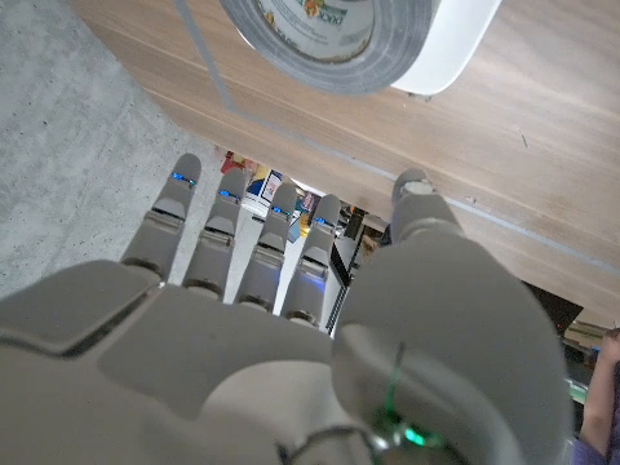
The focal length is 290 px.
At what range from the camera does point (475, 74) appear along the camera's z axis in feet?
0.772

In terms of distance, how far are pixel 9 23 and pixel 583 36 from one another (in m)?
0.576

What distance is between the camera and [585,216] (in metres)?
0.350

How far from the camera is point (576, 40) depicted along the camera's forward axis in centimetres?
18.5

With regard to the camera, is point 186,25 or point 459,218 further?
point 459,218

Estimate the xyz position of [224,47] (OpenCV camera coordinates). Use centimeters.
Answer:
(-10.2, -20.3, 34.3)

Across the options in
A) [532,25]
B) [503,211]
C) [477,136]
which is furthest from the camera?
[503,211]

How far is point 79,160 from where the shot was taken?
510 mm

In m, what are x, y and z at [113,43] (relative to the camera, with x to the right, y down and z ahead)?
(-0.314, -0.278, 0.455)

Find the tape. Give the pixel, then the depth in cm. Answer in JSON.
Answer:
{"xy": [333, 38], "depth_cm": 20.0}

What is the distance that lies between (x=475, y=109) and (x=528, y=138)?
58 millimetres

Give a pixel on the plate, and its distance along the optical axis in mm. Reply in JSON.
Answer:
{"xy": [460, 38], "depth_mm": 202}

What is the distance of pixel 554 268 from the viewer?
0.541 m

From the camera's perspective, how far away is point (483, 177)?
36.7cm

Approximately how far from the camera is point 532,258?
54.5 centimetres

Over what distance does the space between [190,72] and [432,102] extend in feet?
1.162

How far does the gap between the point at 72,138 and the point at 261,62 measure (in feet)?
1.240

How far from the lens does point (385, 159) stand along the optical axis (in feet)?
1.416

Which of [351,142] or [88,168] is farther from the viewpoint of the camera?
[88,168]
